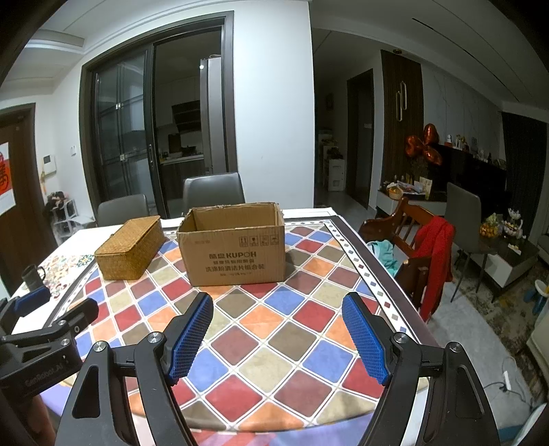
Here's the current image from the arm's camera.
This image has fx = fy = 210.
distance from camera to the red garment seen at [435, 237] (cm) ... 62
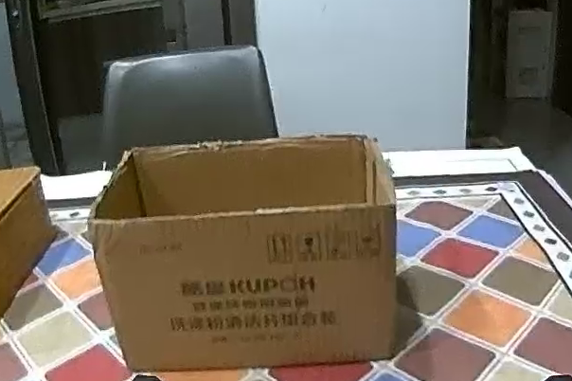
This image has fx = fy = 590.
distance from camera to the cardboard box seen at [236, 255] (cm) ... 42
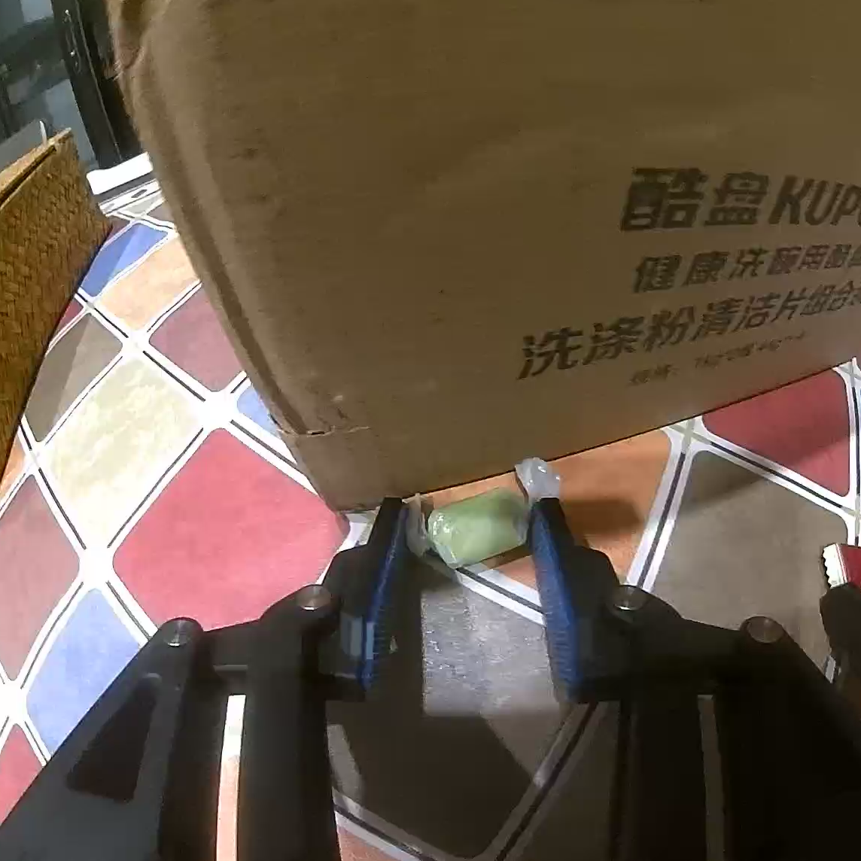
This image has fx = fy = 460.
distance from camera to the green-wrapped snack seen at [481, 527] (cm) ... 11
